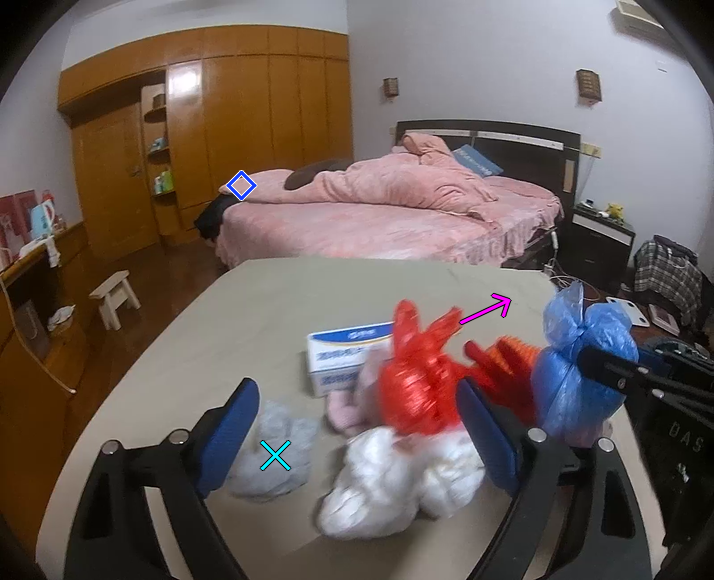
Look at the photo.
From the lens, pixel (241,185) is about 1.50 meters away.
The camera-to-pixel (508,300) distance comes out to 0.35 meters.
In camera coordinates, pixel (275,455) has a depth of 0.15 meters.
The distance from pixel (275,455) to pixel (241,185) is 1.73 meters.
